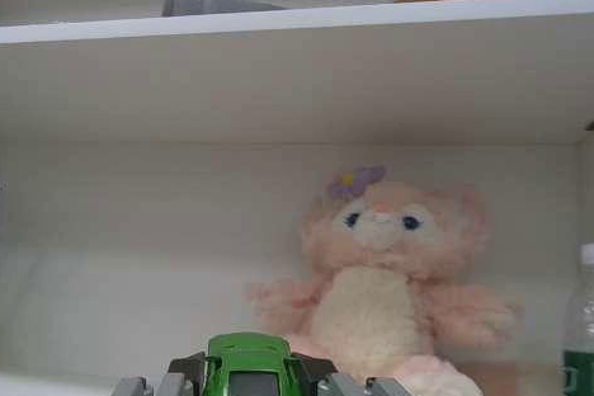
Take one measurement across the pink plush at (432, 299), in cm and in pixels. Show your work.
Real span: about 23.3 cm
Edge pixels: (303, 223), (504, 341)
Span in the image = sqrt((504 - 303)^2 + (341 - 223)^2) = 233 px
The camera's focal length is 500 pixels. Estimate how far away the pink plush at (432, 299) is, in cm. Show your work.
Depth = focal length * real span / span in the image = 500 * 23.3 / 233 = 50.0 cm
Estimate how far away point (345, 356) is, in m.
0.44
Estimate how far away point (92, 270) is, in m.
0.67
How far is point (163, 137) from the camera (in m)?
0.66
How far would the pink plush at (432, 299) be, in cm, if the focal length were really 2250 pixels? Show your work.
Depth = focal length * real span / span in the image = 2250 * 23.3 / 233 = 225.0 cm
